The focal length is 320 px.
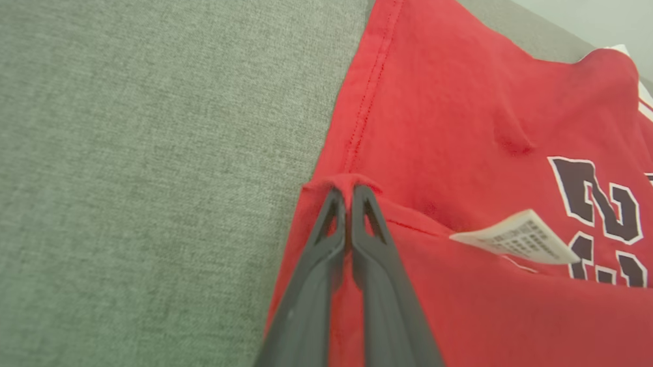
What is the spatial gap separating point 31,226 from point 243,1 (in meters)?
0.135

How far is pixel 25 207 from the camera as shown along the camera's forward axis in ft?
0.341

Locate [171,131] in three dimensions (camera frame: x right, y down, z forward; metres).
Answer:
(-0.060, -0.020, 0.127)

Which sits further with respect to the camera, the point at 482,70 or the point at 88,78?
the point at 482,70

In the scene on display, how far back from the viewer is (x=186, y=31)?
0.146 meters

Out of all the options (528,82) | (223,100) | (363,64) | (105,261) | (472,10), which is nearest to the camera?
(105,261)

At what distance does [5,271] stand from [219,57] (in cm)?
11.0

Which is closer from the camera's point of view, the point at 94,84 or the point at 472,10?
the point at 94,84

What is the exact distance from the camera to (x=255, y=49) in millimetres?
154

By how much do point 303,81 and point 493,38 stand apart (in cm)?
15.1

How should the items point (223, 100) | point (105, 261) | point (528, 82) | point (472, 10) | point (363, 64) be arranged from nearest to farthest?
point (105, 261), point (223, 100), point (363, 64), point (528, 82), point (472, 10)

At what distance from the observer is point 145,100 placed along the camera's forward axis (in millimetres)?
128

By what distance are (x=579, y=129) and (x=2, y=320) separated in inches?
12.03

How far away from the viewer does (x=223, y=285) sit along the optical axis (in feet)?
0.375

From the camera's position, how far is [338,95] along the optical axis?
0.520ft

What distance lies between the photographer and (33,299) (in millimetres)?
97

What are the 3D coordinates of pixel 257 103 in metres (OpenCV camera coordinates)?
(-0.030, -0.036, 0.143)

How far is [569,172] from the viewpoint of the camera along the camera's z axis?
190 mm

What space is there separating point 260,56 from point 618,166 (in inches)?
10.01

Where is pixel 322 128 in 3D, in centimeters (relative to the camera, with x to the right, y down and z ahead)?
(-0.2, -2.6, 14.8)

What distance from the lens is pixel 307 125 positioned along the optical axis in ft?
0.480

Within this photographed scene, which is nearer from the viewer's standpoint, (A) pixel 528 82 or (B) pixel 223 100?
(B) pixel 223 100

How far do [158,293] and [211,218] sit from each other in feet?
0.099
